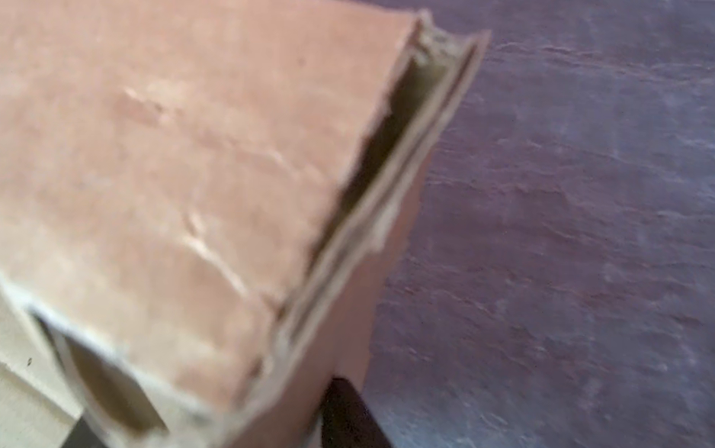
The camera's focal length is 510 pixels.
Q: Could you estimate how far the spot at (662, 354) is from the camera (meters)?
A: 0.209 m
Q: Work out how far the spot at (361, 407) is from the camera's viewpoint. (in meters)
A: 0.095 m
Q: camera to the spot at (450, 246) distance pls
(in meters)
A: 0.217 m
Q: From the camera's point of view, is the spot at (91, 1) more than 0.13 m away? Write 1 for yes and 0 for no.
A: 0
Q: Tell me the distance from the viewpoint to the spot at (564, 222). (in meters)
A: 0.221 m
Q: Tell me how far into the scene the spot at (38, 29) sits, measured from the camera. (in meters)
A: 0.062 m
Q: Guess how far the spot at (330, 12) is from the lens. (in meters)
A: 0.066 m
